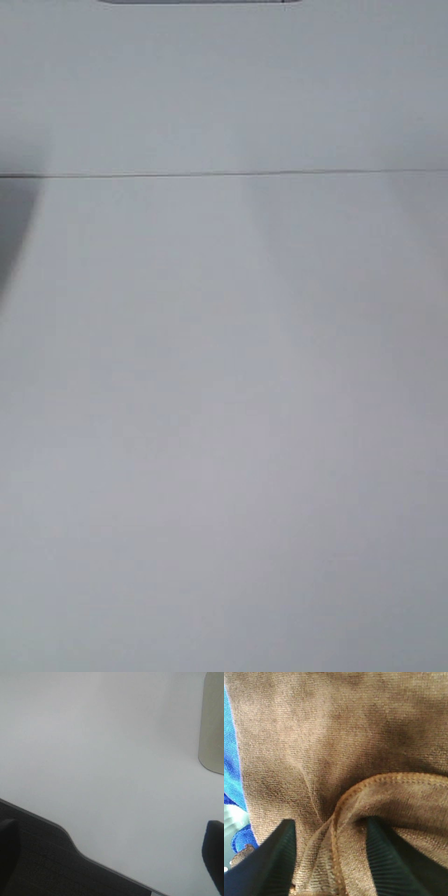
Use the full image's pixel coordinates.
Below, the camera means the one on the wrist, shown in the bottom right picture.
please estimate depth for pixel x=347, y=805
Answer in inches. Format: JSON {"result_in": 4.6}
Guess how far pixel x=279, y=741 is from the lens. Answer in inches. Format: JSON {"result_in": 6.1}
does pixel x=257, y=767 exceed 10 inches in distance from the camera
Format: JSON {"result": false}
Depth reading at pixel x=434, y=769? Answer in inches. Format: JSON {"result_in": 4.9}
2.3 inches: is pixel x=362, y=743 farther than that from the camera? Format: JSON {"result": true}
